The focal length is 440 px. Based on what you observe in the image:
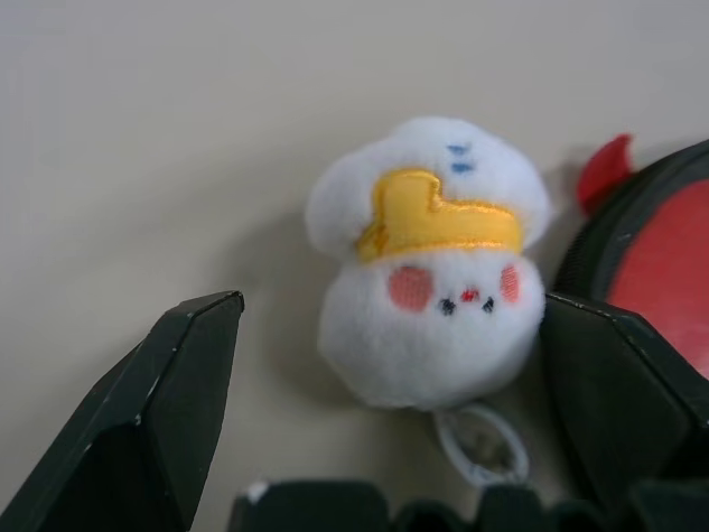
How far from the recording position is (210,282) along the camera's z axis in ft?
0.39

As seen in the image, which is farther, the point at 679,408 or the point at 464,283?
the point at 464,283

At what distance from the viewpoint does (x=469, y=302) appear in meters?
0.09

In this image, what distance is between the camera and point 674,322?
109mm

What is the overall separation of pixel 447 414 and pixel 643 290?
59 mm

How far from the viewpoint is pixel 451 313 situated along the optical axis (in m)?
0.09

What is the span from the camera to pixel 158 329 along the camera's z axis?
0.239 ft

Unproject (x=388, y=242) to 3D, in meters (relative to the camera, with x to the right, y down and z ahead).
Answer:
(0.007, -0.005, 0.091)

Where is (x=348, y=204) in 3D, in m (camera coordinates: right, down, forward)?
(-0.001, -0.013, 0.093)

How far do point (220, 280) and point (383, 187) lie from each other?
0.06 m

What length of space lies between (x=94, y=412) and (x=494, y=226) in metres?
0.08

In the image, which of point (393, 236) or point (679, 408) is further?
point (393, 236)

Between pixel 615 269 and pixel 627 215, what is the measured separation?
16 millimetres

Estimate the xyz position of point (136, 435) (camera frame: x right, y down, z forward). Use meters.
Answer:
(-0.029, 0.023, 0.058)

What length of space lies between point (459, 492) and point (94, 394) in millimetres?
77

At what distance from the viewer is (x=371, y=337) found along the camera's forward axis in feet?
0.28

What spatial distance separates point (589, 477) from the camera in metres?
0.08

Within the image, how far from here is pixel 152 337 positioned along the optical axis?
71mm

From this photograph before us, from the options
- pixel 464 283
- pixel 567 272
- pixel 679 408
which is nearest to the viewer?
pixel 679 408

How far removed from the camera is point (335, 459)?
0.10 m

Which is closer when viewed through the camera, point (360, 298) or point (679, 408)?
point (679, 408)

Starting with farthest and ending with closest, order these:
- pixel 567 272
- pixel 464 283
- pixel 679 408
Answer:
pixel 567 272
pixel 464 283
pixel 679 408

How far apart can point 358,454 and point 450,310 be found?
4.1 cm
